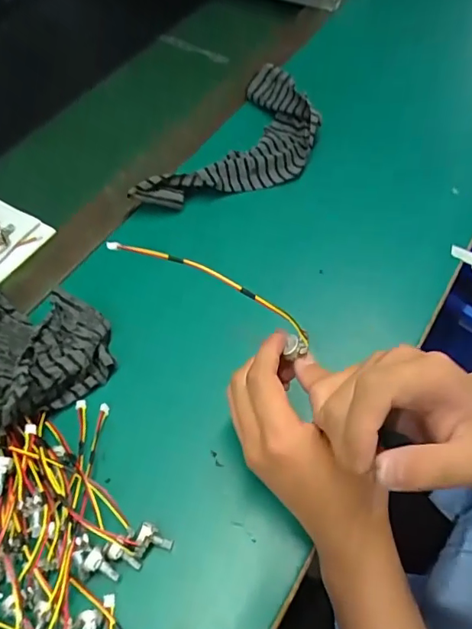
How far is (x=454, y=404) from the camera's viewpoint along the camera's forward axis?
0.260 m

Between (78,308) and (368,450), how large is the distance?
26.6 centimetres

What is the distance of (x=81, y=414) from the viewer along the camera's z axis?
1.286 ft

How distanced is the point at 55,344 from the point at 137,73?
63.5 cm

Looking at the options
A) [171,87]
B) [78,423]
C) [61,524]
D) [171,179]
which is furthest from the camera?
[171,87]

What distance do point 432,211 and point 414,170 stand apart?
21.6cm

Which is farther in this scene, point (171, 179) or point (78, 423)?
point (171, 179)

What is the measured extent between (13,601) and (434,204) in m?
1.432

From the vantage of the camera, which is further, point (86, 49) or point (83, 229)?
point (86, 49)

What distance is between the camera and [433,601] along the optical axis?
0.354 meters

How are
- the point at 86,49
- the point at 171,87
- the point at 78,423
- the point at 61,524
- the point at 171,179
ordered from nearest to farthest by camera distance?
1. the point at 61,524
2. the point at 78,423
3. the point at 171,179
4. the point at 171,87
5. the point at 86,49

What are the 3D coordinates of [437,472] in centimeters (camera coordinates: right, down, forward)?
(9.9, 7.8, 24.8)

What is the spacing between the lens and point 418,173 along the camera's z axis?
4.322 feet

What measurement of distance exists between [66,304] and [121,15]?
693mm

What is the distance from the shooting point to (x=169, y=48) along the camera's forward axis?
750 millimetres

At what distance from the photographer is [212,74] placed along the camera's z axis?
734 mm

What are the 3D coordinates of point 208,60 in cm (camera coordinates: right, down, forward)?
(-3.8, -35.8, 71.2)

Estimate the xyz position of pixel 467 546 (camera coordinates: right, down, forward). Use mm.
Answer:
(154, 155, 337)

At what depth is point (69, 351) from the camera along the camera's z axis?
0.393 m

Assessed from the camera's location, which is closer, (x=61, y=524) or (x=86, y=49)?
(x=61, y=524)

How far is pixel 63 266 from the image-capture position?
0.508m

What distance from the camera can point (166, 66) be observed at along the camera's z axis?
786mm

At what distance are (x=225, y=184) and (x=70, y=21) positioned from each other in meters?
0.592
